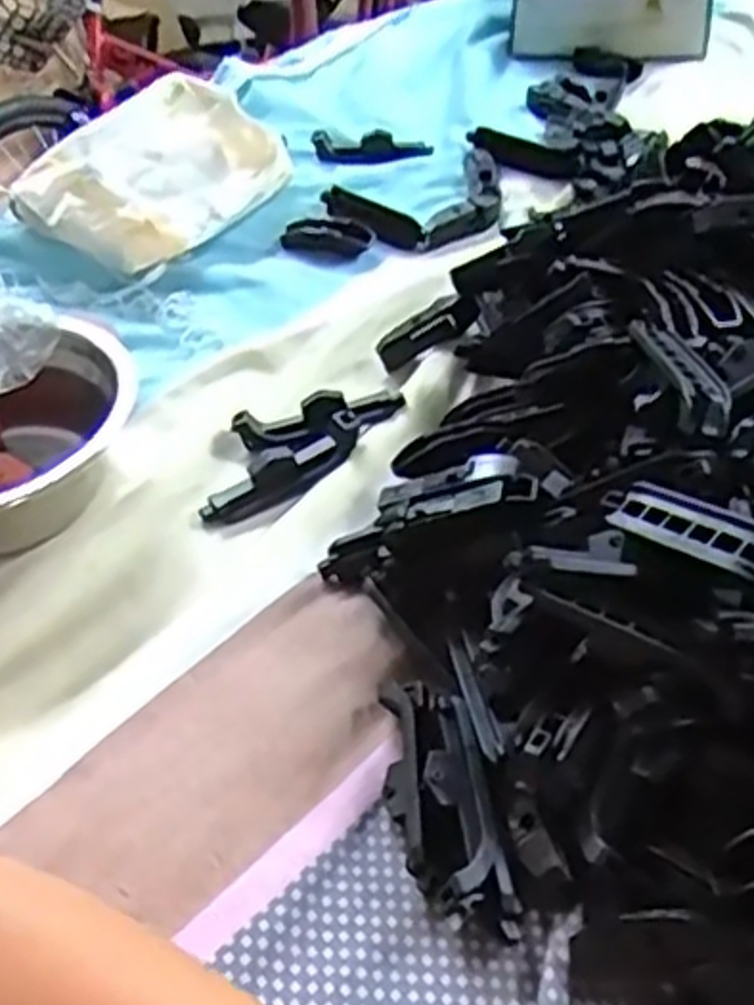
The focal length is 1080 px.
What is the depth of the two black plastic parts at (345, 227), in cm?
60.0
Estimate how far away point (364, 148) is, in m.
0.663
